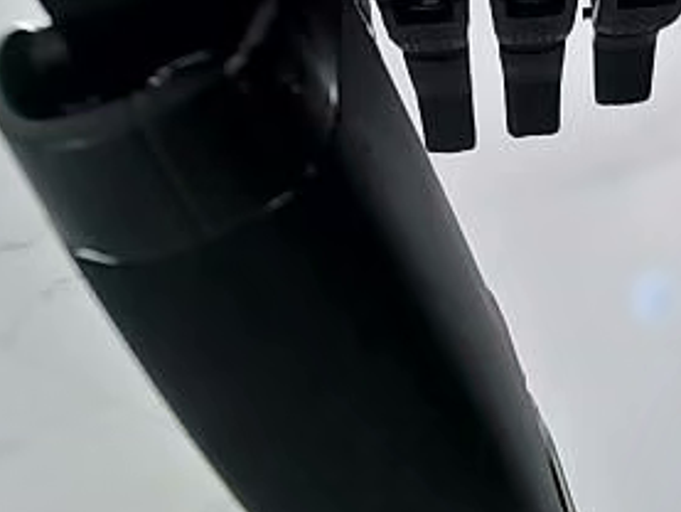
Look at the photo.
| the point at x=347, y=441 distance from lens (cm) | 7.1 |
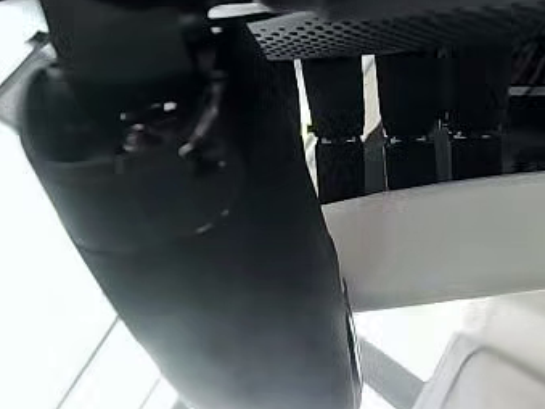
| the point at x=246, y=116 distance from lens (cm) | 6.1 |
